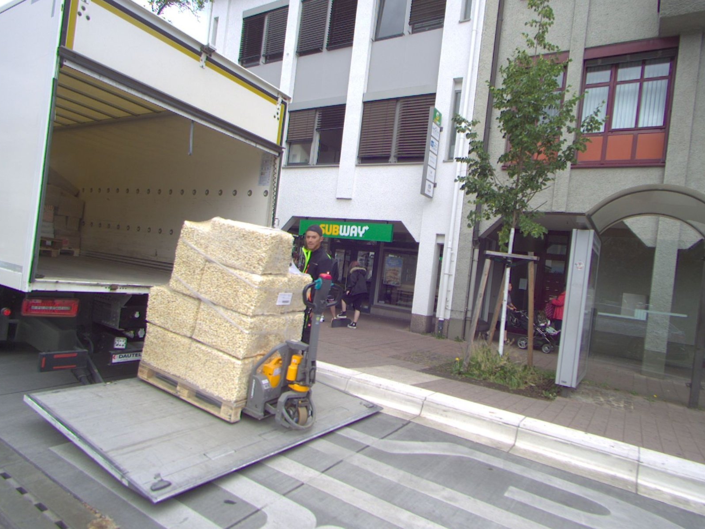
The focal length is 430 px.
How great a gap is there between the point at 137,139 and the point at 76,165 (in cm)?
205

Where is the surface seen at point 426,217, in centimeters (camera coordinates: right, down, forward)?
(185, -110, 1076)

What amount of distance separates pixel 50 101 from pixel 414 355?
6103mm

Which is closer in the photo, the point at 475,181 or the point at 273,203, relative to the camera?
the point at 273,203

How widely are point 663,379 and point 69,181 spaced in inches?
466

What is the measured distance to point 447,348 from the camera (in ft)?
29.3

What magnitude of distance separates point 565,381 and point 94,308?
219 inches

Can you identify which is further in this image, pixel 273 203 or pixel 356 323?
pixel 356 323

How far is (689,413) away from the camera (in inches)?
221

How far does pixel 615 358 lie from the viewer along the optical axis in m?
9.57

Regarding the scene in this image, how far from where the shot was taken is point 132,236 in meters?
7.47

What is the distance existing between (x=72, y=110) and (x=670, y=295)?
1110 cm

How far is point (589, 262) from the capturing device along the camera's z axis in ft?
18.1

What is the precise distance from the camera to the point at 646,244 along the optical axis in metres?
8.15

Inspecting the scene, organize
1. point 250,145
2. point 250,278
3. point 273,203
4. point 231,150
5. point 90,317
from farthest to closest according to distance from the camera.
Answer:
point 231,150, point 273,203, point 250,145, point 90,317, point 250,278

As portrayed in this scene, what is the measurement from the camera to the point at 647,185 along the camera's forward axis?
193 inches

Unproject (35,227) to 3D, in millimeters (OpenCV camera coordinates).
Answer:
(-2469, -272, 3552)

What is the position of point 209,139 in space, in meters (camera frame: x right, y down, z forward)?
(-2.07, -1.74, 6.51)

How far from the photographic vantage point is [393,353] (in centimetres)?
774

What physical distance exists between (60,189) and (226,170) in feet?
13.8

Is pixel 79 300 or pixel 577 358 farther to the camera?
pixel 577 358

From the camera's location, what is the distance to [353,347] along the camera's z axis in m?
7.78

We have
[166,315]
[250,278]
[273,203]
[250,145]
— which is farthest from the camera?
[273,203]
